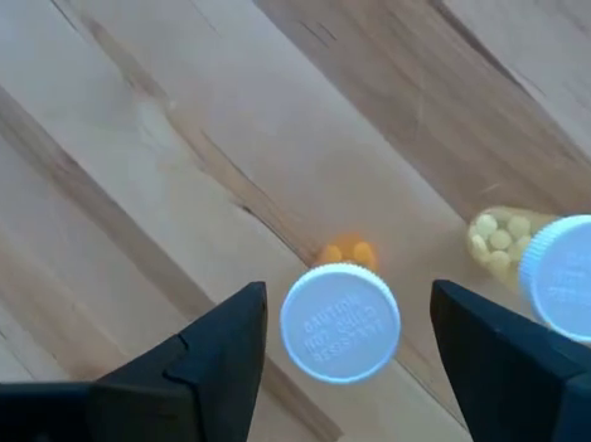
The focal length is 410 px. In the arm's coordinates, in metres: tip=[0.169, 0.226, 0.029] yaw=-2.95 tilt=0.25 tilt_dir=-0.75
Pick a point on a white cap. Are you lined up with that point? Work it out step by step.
White cap: at (340, 320)
Spot straight below the gripper: (355, 296)
Gap right in the picture ≈ -0.002 m
Gap up in the picture ≈ 0.001 m
Picture right, in the arm's axes = (cos(yaw), sin(yaw)) = (cos(-2.95), sin(-2.95)) = (-0.982, -0.190)
Picture up, in the arm's axes = (-sin(yaw), cos(yaw)) = (0.190, -0.982)
Move = gap right × picture right + gap up × picture up = -0.002 × (-0.982, -0.190) + 0.001 × (0.190, -0.982) = (0.002, -0.001) m
New position = tip + move = (0.169, 0.226) + (0.002, -0.001) = (0.171, 0.225) m
Distance to move = √(0.002² + (-0.001)²) = 0.002 m
Lined up (within 0.02 m)? 0.002 < 0.02, so yes
